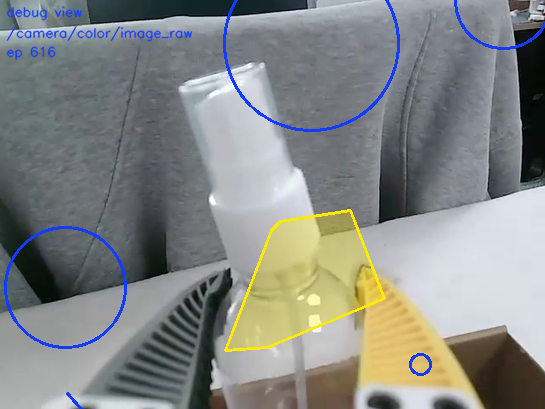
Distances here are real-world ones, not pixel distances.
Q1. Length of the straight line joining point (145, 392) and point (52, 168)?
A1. Roughly 26.8 centimeters

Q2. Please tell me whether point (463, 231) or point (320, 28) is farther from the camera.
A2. Point (463, 231)

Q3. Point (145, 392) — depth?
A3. Roughly 7.9 centimeters

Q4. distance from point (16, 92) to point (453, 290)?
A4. Roughly 35.6 centimeters

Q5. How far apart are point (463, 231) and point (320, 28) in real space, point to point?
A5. Roughly 23.7 centimeters

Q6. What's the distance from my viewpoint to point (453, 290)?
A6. Roughly 31.3 centimeters

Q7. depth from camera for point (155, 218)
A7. Roughly 34.3 centimeters

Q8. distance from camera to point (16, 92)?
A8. Roughly 26.2 centimeters

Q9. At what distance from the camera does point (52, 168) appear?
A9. Roughly 29.5 centimeters

